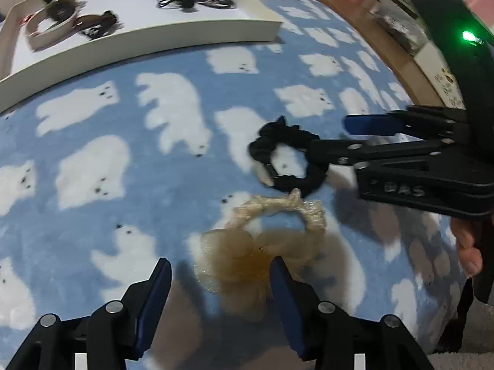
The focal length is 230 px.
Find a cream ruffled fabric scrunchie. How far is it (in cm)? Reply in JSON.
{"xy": [233, 265], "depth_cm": 13.4}
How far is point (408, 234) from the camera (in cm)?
20.6
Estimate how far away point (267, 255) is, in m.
0.134
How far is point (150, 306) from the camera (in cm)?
7.7
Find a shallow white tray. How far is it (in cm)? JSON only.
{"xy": [153, 33], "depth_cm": 16.1}
